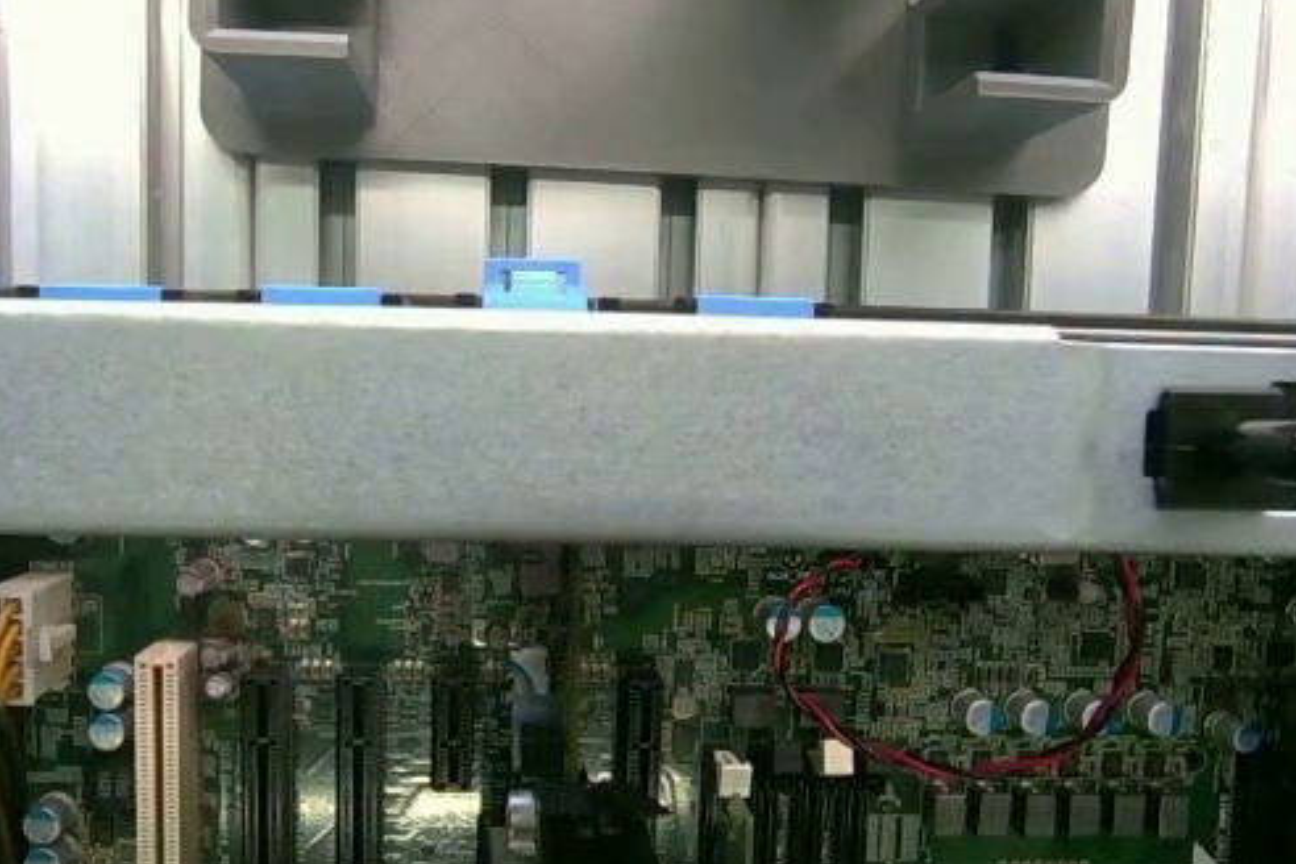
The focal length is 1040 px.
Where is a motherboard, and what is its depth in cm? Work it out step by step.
Position in the image: (367, 673)
Edge pixels: (27, 764), (1234, 791)
Apparent size = √((1234 − 27)² + (791 − 764)²) = 1207 px
Actual size ≈ 27.4 cm
Distance = focal length × actual size ÷ apparent size = 1040 × 27.4 ÷ 1207 = 23.6 cm
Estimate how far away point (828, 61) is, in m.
0.235
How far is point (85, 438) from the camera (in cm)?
7.4
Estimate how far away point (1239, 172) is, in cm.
24.8
